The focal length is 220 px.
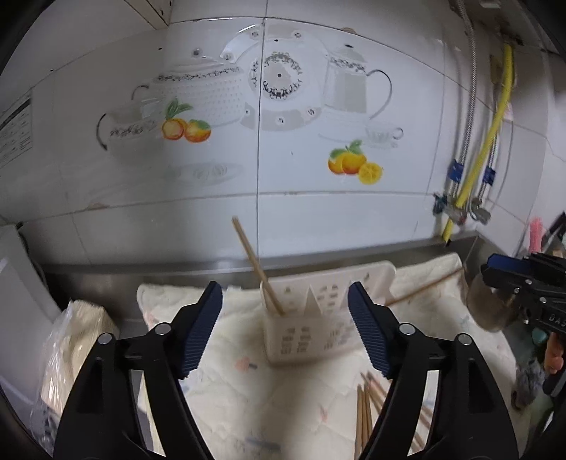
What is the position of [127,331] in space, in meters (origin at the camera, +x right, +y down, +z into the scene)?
(-0.301, 0.196, 0.302)

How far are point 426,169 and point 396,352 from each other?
0.39 meters

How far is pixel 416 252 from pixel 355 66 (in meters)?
0.38

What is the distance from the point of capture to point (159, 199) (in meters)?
0.27

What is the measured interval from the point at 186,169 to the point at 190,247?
0.12m

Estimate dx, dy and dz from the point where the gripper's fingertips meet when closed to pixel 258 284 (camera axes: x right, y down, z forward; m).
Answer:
(-0.042, 0.053, 0.203)

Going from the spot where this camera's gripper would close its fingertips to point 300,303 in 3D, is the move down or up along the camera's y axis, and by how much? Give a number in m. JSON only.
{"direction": "down", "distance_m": 0.069}

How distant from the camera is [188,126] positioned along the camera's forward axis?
0.756 feet

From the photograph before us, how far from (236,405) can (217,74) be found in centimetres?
43.3

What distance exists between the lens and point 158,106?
206 millimetres

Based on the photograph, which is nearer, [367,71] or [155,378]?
[155,378]

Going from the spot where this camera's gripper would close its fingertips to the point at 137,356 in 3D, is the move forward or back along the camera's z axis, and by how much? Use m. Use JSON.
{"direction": "back", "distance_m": 0.075}

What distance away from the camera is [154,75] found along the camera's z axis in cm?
18.2

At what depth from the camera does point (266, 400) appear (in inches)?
9.37

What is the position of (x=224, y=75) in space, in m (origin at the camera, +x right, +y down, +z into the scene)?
(-0.073, -0.184, 0.208)

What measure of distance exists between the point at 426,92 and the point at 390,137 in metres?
0.12

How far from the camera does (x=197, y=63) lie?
19.1 centimetres

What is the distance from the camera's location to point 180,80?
19.7 centimetres

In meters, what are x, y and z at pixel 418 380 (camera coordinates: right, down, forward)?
(0.042, 0.048, 0.046)

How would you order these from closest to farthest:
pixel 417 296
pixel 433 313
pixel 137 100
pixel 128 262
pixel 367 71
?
pixel 137 100, pixel 367 71, pixel 128 262, pixel 433 313, pixel 417 296

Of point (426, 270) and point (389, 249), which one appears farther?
point (426, 270)

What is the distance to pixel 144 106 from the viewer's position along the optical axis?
0.655ft

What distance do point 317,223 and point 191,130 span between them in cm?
23.1

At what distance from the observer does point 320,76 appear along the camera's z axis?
9.10 inches

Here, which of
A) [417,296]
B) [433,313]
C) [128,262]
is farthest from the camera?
[417,296]

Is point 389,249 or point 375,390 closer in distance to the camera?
point 375,390

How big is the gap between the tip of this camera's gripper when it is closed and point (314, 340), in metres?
0.17
